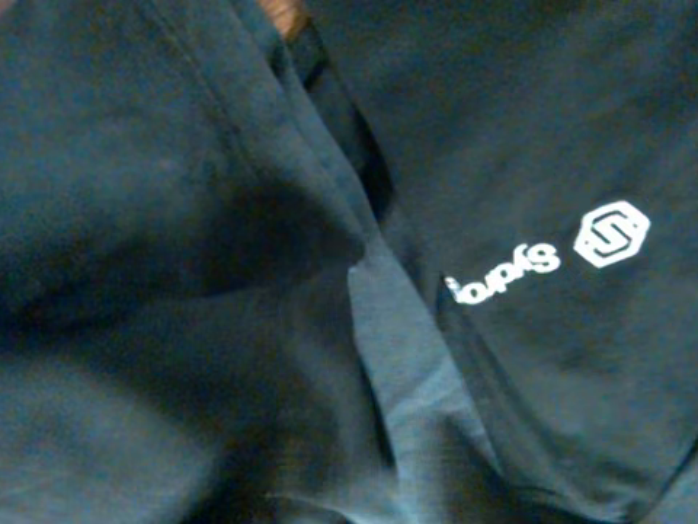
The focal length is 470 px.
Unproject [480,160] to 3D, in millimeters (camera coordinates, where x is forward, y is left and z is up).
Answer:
(152, -43, 33)

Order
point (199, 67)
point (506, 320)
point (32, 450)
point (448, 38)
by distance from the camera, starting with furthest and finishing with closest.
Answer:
1. point (32, 450)
2. point (506, 320)
3. point (199, 67)
4. point (448, 38)

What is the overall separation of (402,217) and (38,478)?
0.631 ft

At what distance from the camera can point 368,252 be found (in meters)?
0.17

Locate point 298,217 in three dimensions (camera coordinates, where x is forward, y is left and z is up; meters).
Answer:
(0.169, 0.018, 0.016)

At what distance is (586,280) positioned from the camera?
0.17 metres

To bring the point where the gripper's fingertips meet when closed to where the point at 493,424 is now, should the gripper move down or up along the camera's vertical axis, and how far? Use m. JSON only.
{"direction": "down", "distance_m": 0.038}

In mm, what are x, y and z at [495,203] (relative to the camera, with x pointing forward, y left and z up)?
(158, -50, 20)

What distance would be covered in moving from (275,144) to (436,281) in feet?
0.25

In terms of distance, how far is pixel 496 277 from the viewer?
17.2 centimetres

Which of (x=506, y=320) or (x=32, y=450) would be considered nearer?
(x=506, y=320)

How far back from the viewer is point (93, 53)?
0.16 m

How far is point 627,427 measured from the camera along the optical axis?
198 millimetres

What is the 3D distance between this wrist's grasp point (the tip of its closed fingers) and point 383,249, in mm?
86

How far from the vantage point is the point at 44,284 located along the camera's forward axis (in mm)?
192

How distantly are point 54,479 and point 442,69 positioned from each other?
0.23 meters

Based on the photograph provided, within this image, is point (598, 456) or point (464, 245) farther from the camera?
point (598, 456)

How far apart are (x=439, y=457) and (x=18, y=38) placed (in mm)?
229

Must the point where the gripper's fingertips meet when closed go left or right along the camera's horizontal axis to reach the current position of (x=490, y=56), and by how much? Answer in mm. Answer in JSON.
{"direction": "right", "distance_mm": 39}

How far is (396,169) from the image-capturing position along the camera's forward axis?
0.512 feet

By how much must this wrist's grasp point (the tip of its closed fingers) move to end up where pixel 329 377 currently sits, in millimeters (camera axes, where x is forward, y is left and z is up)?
(90, 11, -10)

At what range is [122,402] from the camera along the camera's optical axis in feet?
0.64

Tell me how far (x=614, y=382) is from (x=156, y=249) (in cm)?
19.2

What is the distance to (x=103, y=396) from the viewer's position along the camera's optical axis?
0.637 feet

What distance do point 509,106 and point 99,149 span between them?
14.5 cm

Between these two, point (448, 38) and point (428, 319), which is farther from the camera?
point (428, 319)

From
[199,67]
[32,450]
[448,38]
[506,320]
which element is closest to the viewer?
[448,38]
